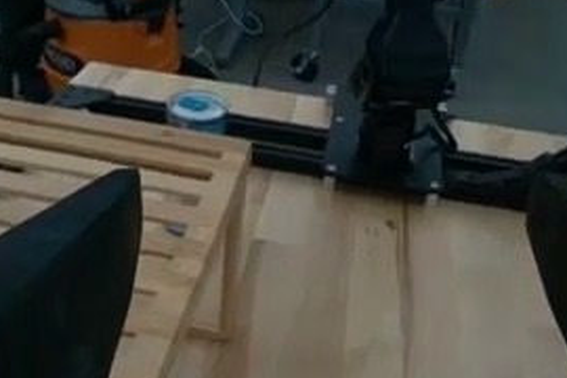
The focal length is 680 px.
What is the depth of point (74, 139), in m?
0.43
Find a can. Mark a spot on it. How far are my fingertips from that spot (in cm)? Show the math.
Where the fingertips would meet: at (346, 209), depth ≈ 11.0 cm
Can: at (198, 108), depth ≈ 56.1 cm
Ahead = object depth − fingertip depth = 56.1 − 11.0 = 45.1 cm
Right of the fingertips ≈ -8.0 cm
Down from the fingertips ≈ -0.5 cm
Straight-line distance = √(ahead² + right² + down²) = √(45.1² + (-8.0)² + (-0.5)²) = 45.8 cm
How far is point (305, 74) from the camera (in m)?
2.85
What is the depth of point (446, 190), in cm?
70.8
